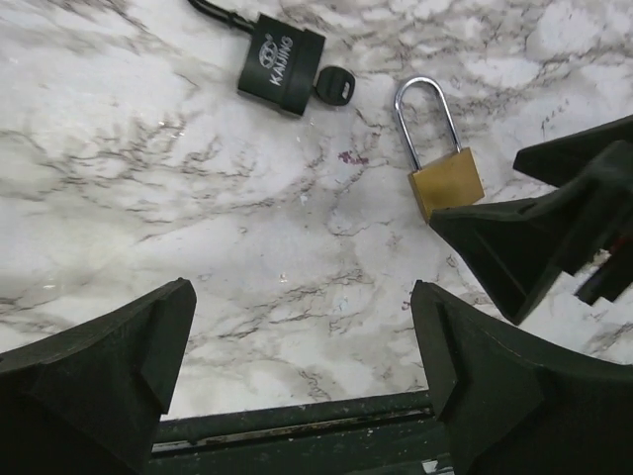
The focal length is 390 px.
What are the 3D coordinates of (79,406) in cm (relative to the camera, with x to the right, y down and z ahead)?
(-5.1, 3.5, 8.1)

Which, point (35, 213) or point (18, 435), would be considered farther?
point (35, 213)

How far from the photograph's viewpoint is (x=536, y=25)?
33.3cm

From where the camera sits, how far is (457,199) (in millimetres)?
320

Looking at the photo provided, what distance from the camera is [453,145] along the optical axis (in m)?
0.33

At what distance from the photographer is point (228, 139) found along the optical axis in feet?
0.91

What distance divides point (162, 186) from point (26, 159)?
0.274 feet

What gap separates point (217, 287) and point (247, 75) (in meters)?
0.15

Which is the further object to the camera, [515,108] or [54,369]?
[515,108]

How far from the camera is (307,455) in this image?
1.115 ft

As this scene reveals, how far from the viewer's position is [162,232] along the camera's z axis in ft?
0.91

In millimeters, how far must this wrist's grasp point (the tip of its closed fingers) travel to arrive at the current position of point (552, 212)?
106

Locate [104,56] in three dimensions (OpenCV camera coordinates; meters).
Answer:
(-0.140, -0.120, 0.249)

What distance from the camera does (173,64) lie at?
10.28 inches

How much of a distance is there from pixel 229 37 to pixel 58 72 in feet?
0.37

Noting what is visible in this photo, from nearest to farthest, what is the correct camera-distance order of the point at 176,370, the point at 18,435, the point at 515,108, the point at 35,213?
the point at 18,435
the point at 176,370
the point at 35,213
the point at 515,108

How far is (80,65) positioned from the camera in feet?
0.81

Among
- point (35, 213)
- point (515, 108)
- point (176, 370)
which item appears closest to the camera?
point (176, 370)

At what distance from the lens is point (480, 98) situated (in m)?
0.33

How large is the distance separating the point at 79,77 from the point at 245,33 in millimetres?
113

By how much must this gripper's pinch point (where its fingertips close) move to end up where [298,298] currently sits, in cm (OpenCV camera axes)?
(-1.1, 2.6, 16.4)

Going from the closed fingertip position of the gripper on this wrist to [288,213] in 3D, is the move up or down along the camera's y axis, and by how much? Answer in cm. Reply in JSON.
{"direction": "up", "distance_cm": 4.1}

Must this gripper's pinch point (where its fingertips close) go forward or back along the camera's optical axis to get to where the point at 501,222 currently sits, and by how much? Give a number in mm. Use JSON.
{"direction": "forward", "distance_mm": 43}

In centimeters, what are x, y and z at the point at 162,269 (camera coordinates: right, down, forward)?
(-11.4, 2.0, 28.1)

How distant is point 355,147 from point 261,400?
21.9 centimetres

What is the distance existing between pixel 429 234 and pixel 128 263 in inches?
9.49

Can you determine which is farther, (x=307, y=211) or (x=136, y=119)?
(x=307, y=211)
